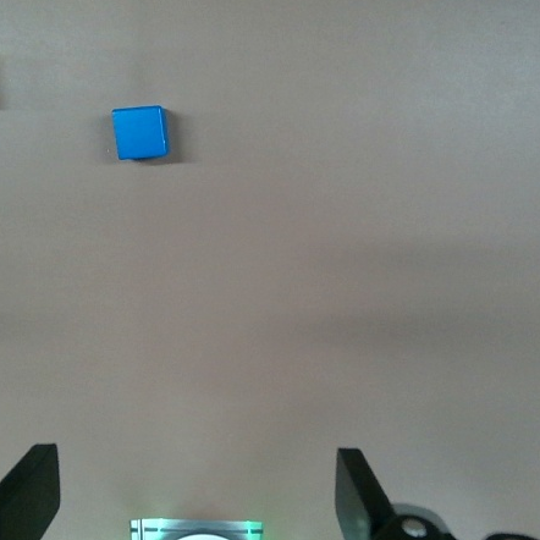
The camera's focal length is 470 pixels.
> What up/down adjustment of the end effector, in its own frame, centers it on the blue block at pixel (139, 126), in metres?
0.182 up
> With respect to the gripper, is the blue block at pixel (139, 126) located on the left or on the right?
left
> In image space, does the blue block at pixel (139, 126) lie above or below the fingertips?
above
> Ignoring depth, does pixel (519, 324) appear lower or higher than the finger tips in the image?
higher
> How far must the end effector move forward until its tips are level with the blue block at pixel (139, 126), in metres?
0.328
